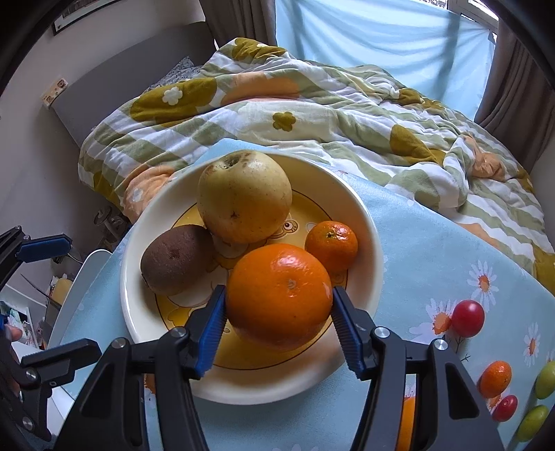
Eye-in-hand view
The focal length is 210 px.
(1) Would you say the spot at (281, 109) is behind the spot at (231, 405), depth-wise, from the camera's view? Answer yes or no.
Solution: Yes
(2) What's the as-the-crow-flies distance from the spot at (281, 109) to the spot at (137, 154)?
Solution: 478 millimetres
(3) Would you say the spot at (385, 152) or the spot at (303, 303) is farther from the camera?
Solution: The spot at (385, 152)
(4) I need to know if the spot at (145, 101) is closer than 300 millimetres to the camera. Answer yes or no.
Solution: No
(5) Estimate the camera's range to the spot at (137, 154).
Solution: 543 millimetres
